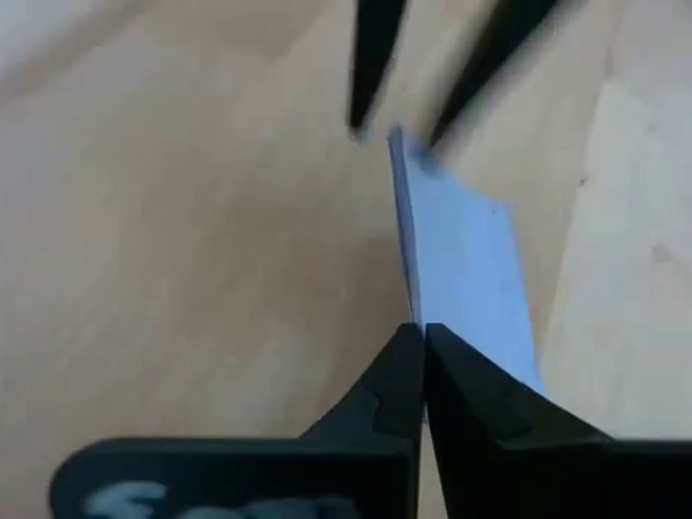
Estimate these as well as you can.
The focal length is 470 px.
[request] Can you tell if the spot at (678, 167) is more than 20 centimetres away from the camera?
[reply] Yes.
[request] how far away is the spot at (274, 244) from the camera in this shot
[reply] 14.9 centimetres.
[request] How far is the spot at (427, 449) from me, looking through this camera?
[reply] 13.7 centimetres.
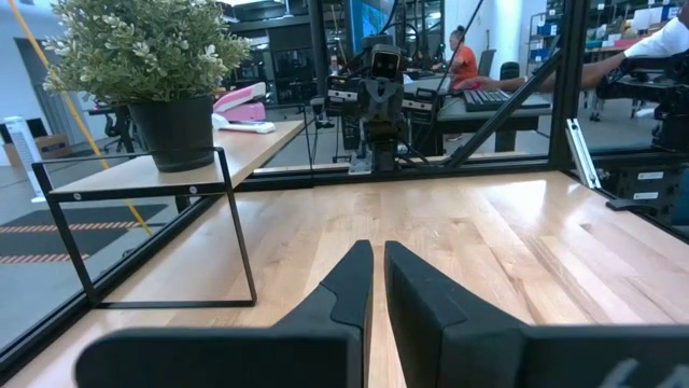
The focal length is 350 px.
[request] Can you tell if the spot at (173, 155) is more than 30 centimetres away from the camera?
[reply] Yes.
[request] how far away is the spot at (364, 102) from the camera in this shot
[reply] 56.1 centimetres.
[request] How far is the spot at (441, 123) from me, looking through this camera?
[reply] 112.2 centimetres.
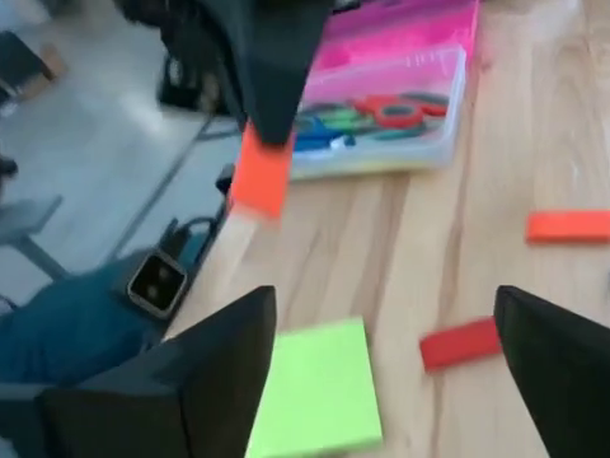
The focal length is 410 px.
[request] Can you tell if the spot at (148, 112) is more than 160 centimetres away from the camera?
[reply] Yes.
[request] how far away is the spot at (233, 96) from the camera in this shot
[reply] 18.8 centimetres.
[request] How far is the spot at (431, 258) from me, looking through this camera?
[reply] 27.6 centimetres.
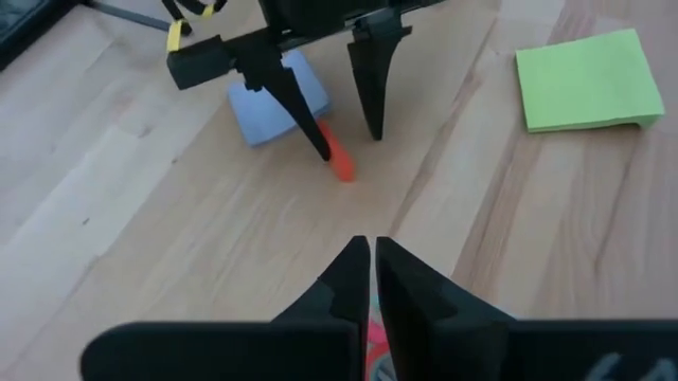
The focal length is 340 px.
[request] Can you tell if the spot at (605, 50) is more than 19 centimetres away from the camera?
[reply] Yes.
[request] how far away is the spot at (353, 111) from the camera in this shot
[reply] 27.8 centimetres.
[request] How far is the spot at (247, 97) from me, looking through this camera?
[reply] 30.1 centimetres.
